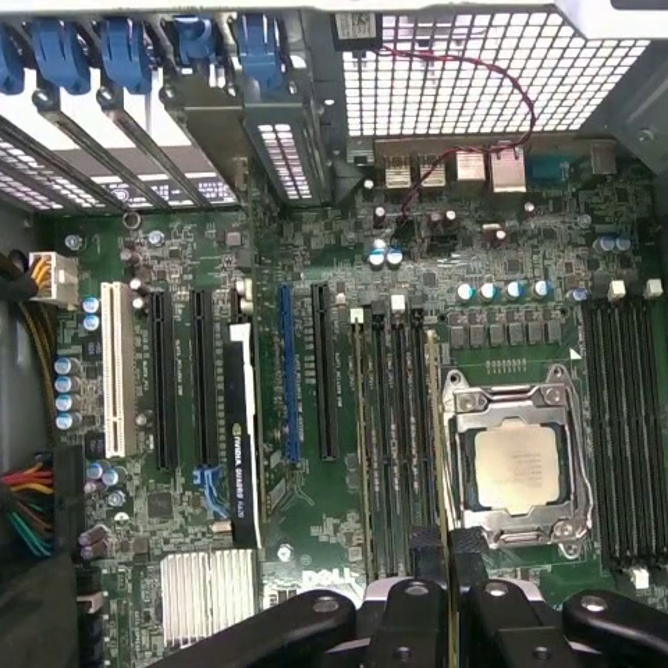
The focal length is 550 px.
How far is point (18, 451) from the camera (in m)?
0.251
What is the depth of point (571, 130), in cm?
26.8
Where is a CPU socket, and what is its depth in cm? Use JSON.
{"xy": [514, 437], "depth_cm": 28.5}
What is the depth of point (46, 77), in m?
0.171
